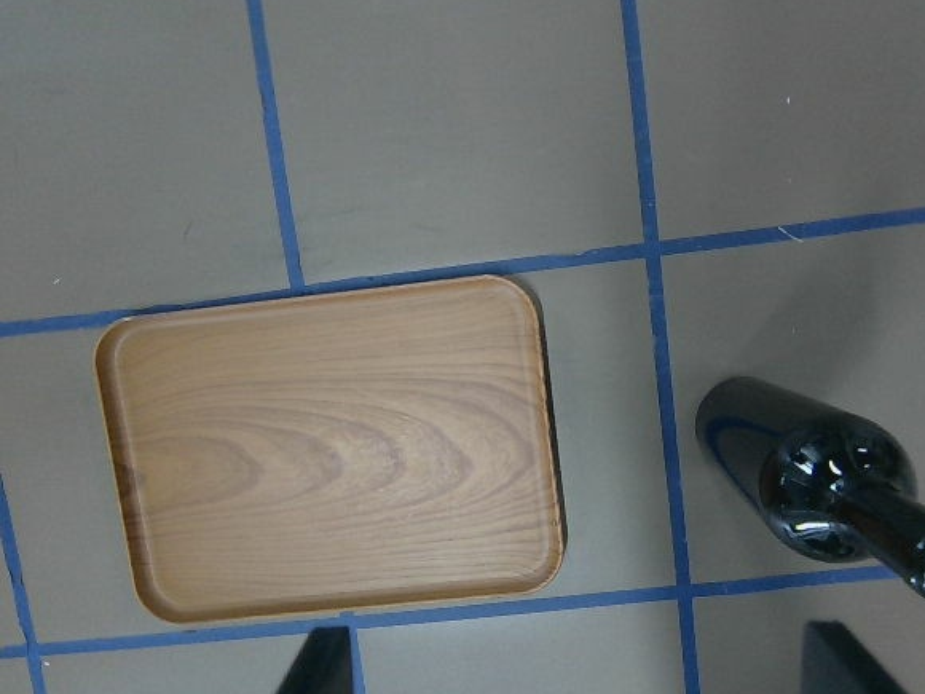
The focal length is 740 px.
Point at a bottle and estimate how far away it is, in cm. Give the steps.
Location: (826, 479)
Edges: (823, 558), (872, 423)
Span in pixels = √((872 - 823)² + (558 - 423)²) = 144 px
True span ≈ 6.7 cm
Distance = focal length · true span / span in pixels = 740 · 6.7 / 144 = 34.4 cm
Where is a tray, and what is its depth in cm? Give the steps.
Location: (342, 450)
Edges: (116, 479), (550, 428)
Span in pixels = √((550 - 116)² + (479 - 428)²) = 437 px
True span ≈ 31.3 cm
Distance = focal length · true span / span in pixels = 740 · 31.3 / 437 = 53.0 cm
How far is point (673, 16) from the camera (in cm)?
47.8
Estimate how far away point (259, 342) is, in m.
0.52
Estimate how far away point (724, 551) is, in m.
0.52
